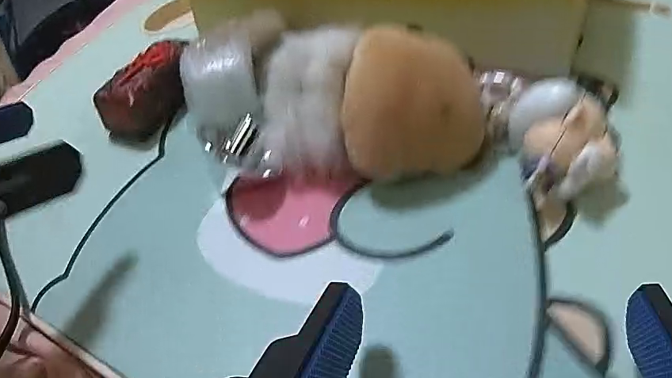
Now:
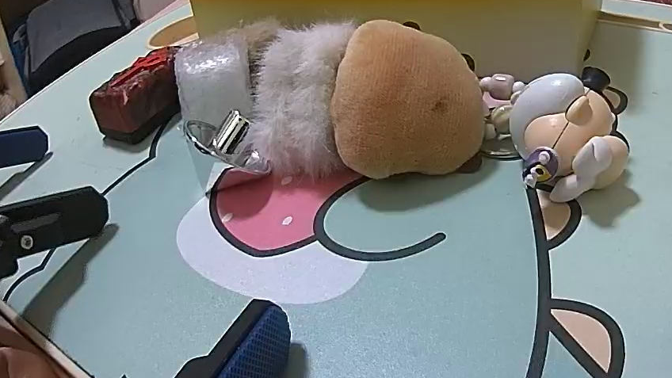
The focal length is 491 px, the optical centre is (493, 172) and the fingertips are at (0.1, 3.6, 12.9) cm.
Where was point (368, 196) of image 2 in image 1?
[378, 195]
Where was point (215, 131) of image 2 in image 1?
[227, 134]
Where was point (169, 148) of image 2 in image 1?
[179, 146]
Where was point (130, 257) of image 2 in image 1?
[154, 263]
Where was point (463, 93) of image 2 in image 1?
[466, 98]
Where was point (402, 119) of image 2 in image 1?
[409, 125]
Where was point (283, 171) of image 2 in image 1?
[296, 173]
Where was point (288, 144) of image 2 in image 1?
[300, 148]
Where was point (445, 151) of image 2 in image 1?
[450, 153]
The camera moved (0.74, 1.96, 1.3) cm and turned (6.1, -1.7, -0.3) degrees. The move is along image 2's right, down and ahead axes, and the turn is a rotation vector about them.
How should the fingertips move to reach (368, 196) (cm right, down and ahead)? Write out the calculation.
In image 1: (378, 195)
Lens distortion: small
With the camera's turn undone = (378, 195) rotated by (-6.1, 1.7, 0.3) degrees = (392, 247)
Disparity in y = 247 − 196 = 51 px
Pixels from centre = 247 − 172 = 75 px
Depth = (focal length × move down − pixels from centre × move ahead) ÷ disparity = (491 × 1.96 − 75 × 1.3) ÷ 51 = (962.36 − 97.5) ÷ 51 = 864.86 ÷ 51 = 17.0 cm
Right of the camera = (x − centre x) × depth ÷ focal length = (368 − 493) × 17.0 ÷ 491 = -4.3 cm
Down from the camera = (y − centre y) × depth ÷ focal length = (196 − 172) × 17.0 ÷ 491 = 0.8 cm
Offset = (right, down, depth) − fingertips = (-4.3, 0.8, 17.0) − (0.1, 3.6, 12.9) = (-4.4, -2.8, 4.1) cm
Between the fingers? no
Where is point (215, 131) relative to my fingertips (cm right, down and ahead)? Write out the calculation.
In image 1: (227, 134)
Lens distortion: noticeable, but triangulation still works here
With the camera's turn undone = (227, 134) rotated by (-6.1, 1.7, 0.3) degrees = (246, 185)
Disparity in y = 185 − 131 = 54 px
Pixels from centre = 185 − 172 = 13 px
Depth = (focal length × move down − pixels from centre × move ahead) ÷ disparity = (491 × 1.96 − 13 × 1.3) ÷ 54 = (962.36 − 16.9) ÷ 54 = 945.46 ÷ 54 = 17.5 cm
Right of the camera ≈ -11.2 cm
Down from the camera ≈ -1.7 cm
Offset = (right, down, depth) − fingertips = (-11.2, -1.7, 17.5) − (0.1, 3.6, 12.9) = (-11.3, -5.3, 4.6) cm
Between the fingers? no
